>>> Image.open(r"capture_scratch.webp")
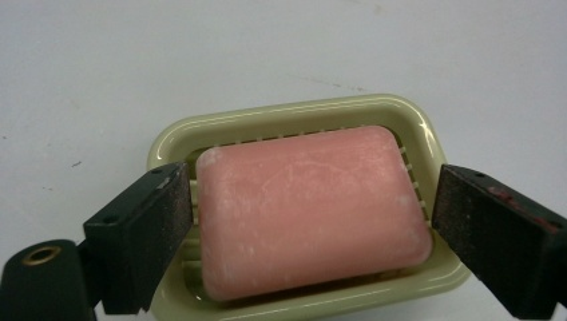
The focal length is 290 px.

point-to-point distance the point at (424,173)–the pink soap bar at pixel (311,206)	2.3 in.
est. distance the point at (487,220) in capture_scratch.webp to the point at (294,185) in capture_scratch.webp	2.2 in.
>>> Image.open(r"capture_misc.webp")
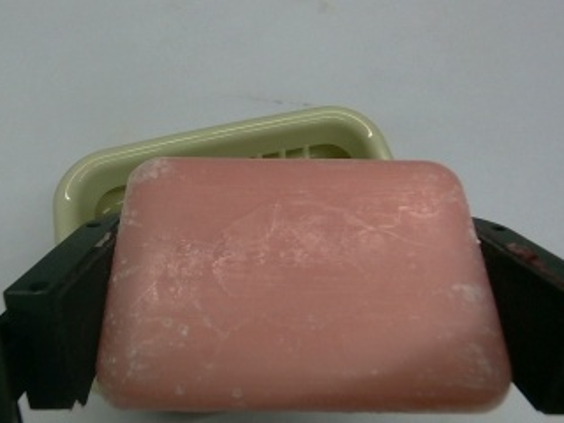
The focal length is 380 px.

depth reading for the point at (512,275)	3.0 in.
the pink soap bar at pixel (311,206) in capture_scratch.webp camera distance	3.9 in.
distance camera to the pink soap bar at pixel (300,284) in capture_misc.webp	2.8 in.
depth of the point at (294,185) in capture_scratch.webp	3.9 in.
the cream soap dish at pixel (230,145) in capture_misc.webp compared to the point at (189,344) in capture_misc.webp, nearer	The point at (189,344) in capture_misc.webp.
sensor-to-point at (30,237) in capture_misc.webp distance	5.9 in.
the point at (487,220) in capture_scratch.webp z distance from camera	2.9 in.
